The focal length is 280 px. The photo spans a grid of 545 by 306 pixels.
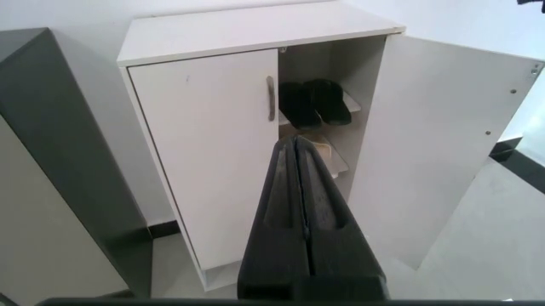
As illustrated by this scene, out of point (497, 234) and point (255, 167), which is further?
point (497, 234)

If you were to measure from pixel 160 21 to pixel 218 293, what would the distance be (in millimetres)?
773

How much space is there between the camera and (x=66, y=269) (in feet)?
2.097

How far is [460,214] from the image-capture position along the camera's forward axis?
109.4cm

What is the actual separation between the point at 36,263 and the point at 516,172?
1852 mm

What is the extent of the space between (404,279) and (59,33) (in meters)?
1.157

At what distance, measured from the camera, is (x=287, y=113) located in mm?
647

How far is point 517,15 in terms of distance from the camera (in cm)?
91.2

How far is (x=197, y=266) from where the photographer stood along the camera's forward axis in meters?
0.775

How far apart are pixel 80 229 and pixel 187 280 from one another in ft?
1.412

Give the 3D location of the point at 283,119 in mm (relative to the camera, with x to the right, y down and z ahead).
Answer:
(25, -86, 643)

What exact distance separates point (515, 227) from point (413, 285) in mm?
540

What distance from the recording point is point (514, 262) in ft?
3.206

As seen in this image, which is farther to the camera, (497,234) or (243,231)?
(497,234)

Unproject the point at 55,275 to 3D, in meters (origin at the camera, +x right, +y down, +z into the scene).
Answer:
(-0.504, 0.278, 0.641)

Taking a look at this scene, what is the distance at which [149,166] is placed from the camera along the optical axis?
32.92 inches

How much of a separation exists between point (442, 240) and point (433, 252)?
72 mm

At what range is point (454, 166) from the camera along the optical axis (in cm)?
56.8

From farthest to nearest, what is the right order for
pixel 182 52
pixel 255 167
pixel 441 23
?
1. pixel 441 23
2. pixel 255 167
3. pixel 182 52

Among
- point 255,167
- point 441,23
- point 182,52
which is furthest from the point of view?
point 441,23

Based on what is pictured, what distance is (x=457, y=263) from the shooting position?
95.8cm

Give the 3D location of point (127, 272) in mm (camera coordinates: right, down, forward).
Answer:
(-386, 309, 734)

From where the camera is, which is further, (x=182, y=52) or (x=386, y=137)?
(x=386, y=137)
